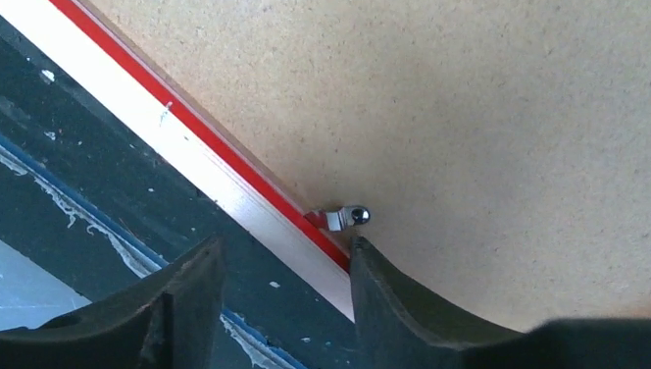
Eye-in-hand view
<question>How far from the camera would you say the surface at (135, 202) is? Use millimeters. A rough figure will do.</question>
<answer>169</answer>
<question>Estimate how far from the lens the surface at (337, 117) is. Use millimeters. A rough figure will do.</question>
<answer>130</answer>
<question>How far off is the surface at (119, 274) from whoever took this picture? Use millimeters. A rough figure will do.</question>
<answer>190</answer>
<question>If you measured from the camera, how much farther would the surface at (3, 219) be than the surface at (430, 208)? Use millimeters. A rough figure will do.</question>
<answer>41</answer>
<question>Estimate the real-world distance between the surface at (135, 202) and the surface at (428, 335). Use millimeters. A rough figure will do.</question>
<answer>141</answer>
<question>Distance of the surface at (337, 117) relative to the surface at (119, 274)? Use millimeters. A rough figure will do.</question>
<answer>131</answer>
